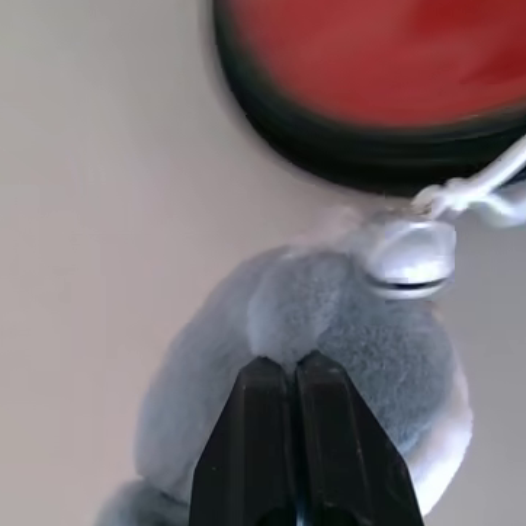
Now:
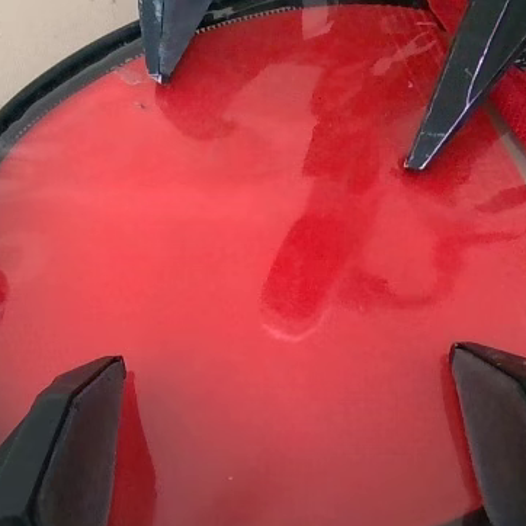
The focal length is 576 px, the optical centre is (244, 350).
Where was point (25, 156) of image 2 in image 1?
out of view
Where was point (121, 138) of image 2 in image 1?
out of view
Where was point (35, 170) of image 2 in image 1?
out of view
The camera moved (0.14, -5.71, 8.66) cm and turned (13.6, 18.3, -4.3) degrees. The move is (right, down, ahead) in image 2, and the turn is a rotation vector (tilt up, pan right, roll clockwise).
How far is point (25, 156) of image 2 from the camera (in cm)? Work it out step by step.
Match in image 1: out of view, so can't triangulate
Depth by eye ≈ 16.6 cm
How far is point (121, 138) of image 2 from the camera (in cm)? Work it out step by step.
Match in image 1: out of view, so can't triangulate
Depth by eye ≈ 16.5 cm
